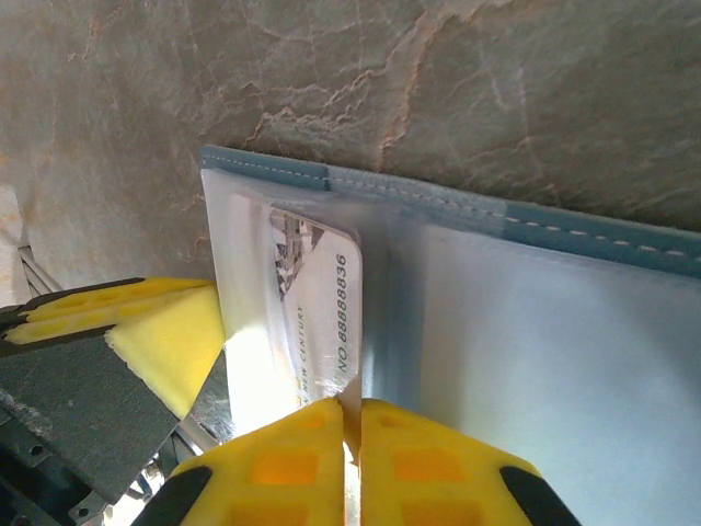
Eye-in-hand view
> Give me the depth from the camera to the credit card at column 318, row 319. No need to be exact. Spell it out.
ninety-five millimetres
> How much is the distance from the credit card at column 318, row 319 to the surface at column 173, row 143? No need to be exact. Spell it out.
one hundred millimetres
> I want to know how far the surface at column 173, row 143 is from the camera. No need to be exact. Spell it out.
one hundred fifty-five millimetres
